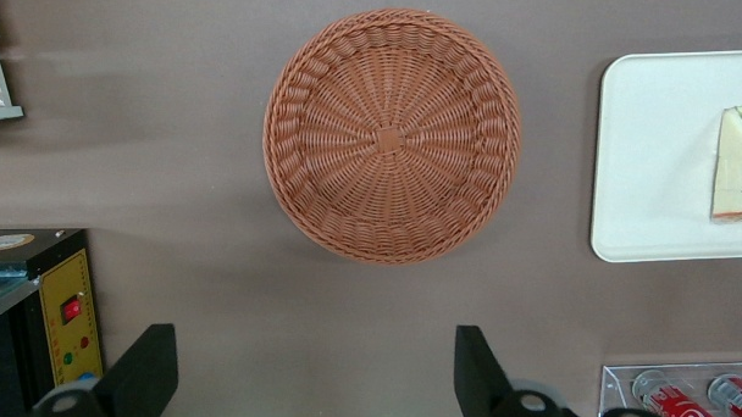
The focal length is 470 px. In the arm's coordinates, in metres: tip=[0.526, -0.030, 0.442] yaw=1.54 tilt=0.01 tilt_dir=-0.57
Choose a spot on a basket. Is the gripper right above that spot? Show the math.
Basket: at (393, 114)
Spot straight below the gripper: (345, 162)
Offset right in the picture ≈ 0.059 m
Offset up in the picture ≈ 0.058 m
Picture right, in the arm's axes = (cos(yaw), sin(yaw)) = (cos(1.54), sin(1.54)) = (0.031, 1.000)
Picture up, in the arm's axes = (-sin(yaw), cos(yaw)) = (-1.000, 0.031)
Move = offset right × picture right + offset up × picture up = 0.059 × (0.031, 1.000) + 0.058 × (-1.000, 0.031) = (-0.056, 0.061) m
Goal = tip + move = (0.526, -0.030) + (-0.056, 0.061) = (0.470, 0.031) m
Distance to move = √((-0.056)² + 0.061²) = 0.083 m
Lined up (within 0.02 m)? 0.083 ≥ 0.02, so no
